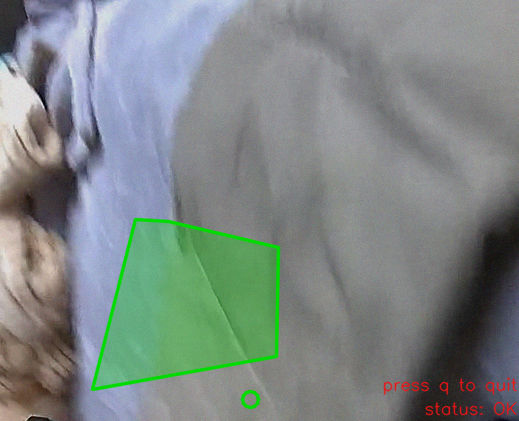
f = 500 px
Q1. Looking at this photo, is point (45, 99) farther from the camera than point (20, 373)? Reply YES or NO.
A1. NO

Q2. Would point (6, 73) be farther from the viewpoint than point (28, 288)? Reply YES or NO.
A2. NO

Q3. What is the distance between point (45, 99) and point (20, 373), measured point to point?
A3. Approx. 36.8 centimetres

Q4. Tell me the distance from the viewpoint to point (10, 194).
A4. Approx. 53.2 centimetres

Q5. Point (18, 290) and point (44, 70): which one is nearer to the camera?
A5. Point (44, 70)

